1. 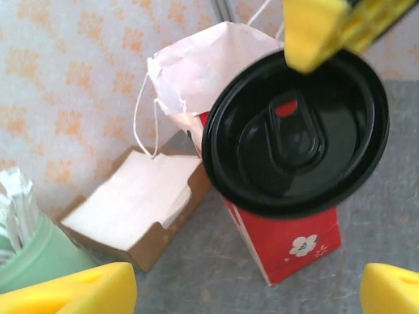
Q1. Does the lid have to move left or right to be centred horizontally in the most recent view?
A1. Left

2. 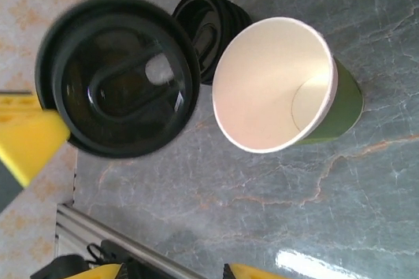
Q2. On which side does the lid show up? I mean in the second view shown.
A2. Left

